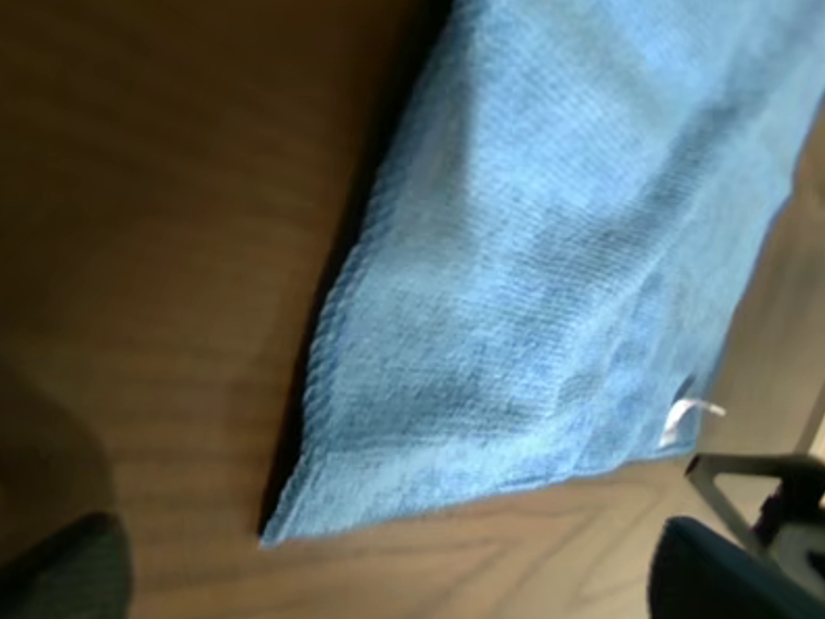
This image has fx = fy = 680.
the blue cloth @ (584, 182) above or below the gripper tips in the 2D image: Above
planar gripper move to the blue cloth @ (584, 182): Right by 51 mm, up by 26 mm
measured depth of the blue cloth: 170 mm
